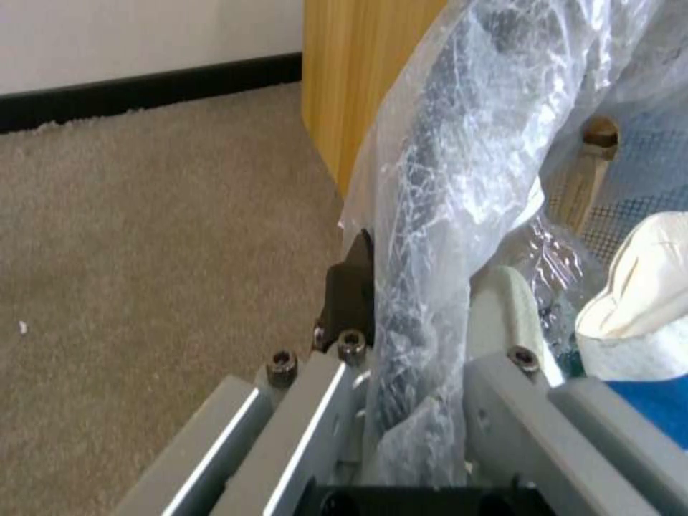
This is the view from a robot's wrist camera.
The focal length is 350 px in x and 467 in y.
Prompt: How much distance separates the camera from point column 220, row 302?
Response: roughly 0.463 m

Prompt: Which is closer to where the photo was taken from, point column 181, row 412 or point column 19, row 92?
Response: point column 181, row 412

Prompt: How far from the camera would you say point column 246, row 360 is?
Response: roughly 0.422 m

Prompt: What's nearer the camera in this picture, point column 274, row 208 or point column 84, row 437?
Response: point column 84, row 437

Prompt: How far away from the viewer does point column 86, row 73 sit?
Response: roughly 0.606 m

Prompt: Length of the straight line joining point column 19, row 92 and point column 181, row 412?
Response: roughly 0.527 m

